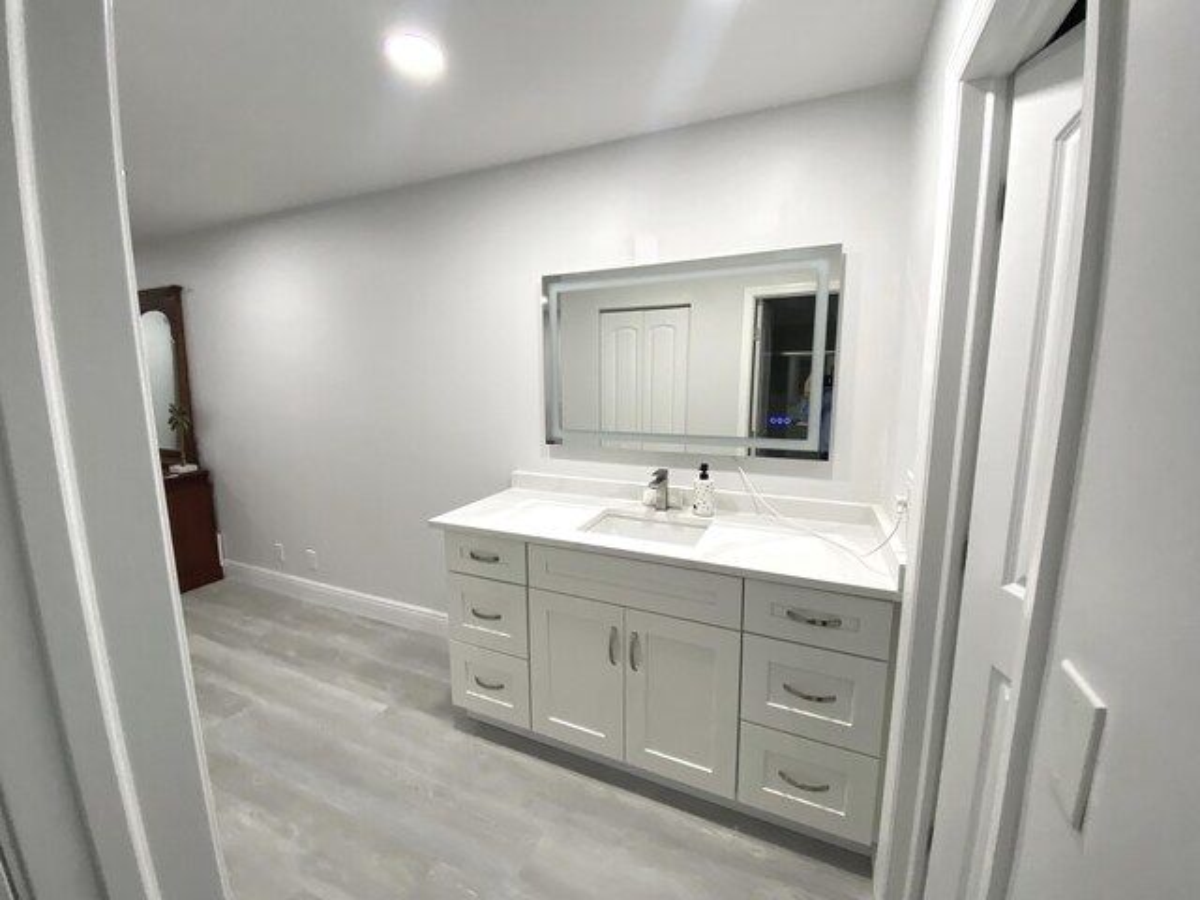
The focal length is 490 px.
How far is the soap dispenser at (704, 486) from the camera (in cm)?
189.7
